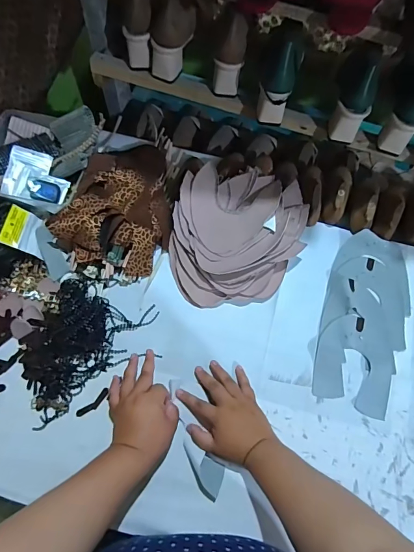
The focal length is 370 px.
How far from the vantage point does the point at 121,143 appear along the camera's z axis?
2.601 ft

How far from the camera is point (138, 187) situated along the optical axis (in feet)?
2.173

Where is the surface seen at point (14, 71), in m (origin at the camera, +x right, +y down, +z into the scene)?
(-0.421, -0.447, 0.817)

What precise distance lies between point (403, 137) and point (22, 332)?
2.396ft

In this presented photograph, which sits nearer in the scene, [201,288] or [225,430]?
[225,430]

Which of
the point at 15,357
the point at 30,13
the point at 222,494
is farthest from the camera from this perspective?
the point at 30,13

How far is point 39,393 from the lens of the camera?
57.8cm

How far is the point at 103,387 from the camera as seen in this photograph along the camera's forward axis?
59.3cm

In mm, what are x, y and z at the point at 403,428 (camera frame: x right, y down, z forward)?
(319, 249, 591)

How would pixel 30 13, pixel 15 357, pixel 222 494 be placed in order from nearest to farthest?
pixel 222 494 < pixel 15 357 < pixel 30 13

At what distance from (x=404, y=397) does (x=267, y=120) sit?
535mm

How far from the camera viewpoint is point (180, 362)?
0.618 metres

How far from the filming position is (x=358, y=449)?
57.6 cm

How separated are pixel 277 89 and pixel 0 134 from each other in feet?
1.745

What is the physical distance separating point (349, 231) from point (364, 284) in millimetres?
110

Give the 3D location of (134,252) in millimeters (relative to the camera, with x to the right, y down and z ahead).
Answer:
(-127, -40, 644)

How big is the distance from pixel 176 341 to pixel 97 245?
216 mm

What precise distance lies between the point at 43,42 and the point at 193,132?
0.407 meters

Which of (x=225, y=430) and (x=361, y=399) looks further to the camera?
(x=361, y=399)

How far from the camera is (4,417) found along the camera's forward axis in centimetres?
56.7

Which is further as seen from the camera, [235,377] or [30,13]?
[30,13]

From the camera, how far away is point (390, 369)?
2.055 ft

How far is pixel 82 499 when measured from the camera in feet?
1.336
